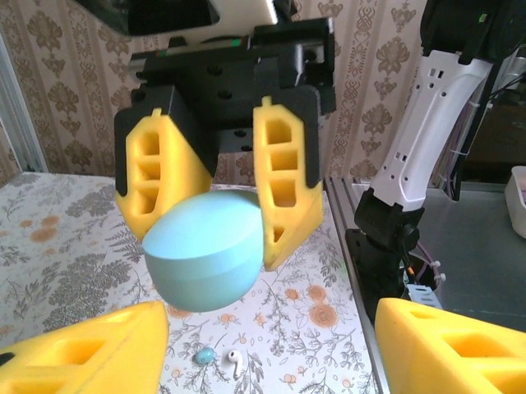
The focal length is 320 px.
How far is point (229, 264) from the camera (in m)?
0.099
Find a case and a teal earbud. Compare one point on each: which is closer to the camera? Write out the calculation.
Case: at (209, 250), depth ~ 9.7 cm
Teal earbud: at (205, 355), depth ~ 38.4 cm
Depths: 9.7 < 38.4
Answer: case
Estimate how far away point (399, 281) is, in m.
0.504
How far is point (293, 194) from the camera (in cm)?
12.6
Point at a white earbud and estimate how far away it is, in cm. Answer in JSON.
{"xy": [235, 362], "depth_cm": 39.0}
